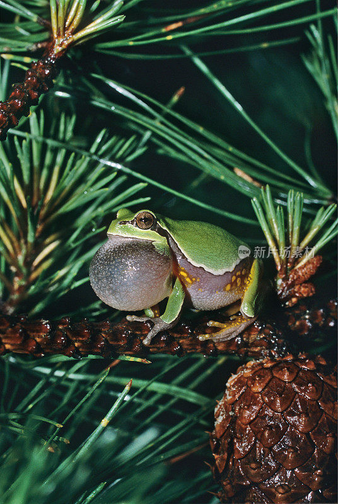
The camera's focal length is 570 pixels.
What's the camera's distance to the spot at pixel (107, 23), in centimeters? The spot at pixel (107, 23) is at a depth of 10.8 cm.
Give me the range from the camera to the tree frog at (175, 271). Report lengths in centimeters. The tree frog at (175, 271) has a depth from the camera of 12.0 cm.
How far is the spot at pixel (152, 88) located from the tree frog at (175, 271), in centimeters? From the spot at pixel (152, 88) to the tree frog at (175, 271) it is 3.9 cm.
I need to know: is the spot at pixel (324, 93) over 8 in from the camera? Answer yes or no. No.
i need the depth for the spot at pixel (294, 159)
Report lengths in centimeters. Measured from the camera, the spot at pixel (294, 159) is 13.5 cm away.
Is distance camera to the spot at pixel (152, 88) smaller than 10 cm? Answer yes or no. No.
